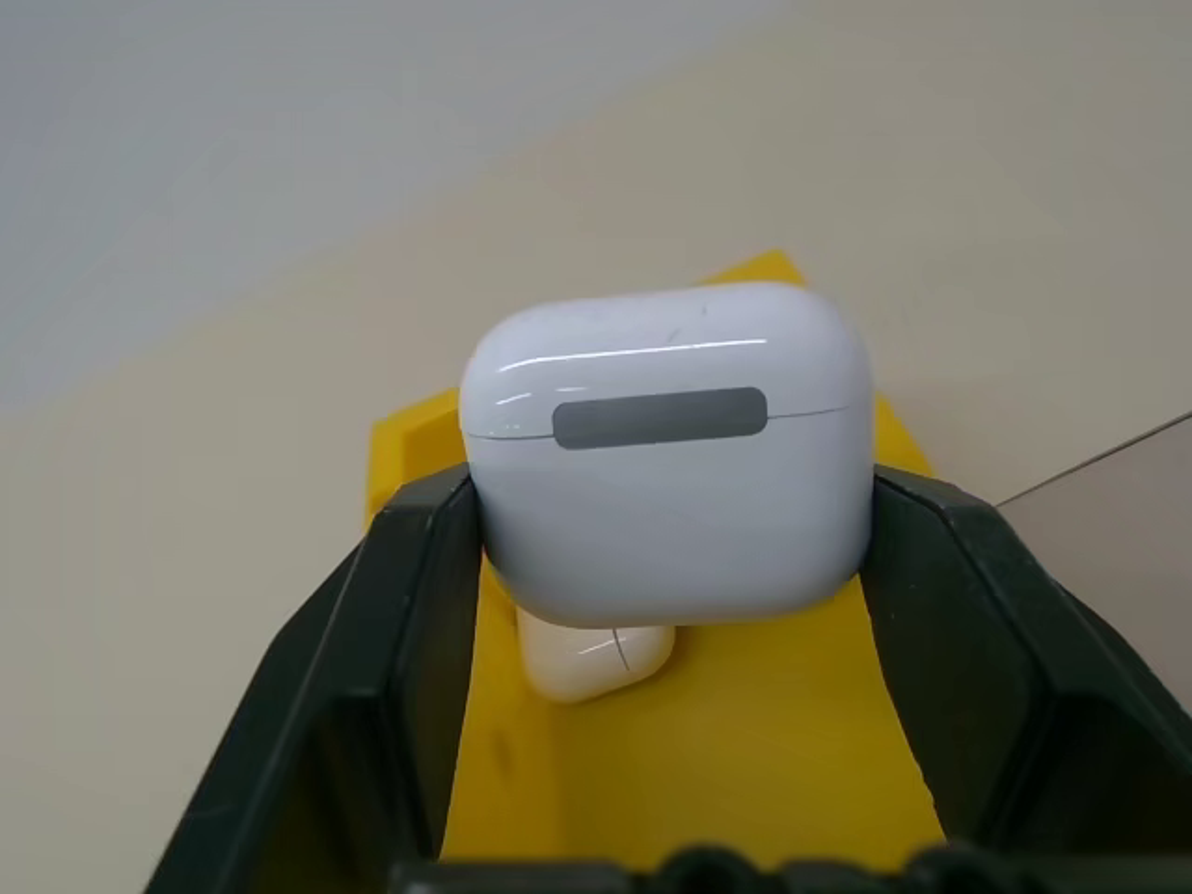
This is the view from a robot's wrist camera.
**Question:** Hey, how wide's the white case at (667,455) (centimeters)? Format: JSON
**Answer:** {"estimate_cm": 4.7}

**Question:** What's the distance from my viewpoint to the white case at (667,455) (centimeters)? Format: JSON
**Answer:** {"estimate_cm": 8.4}

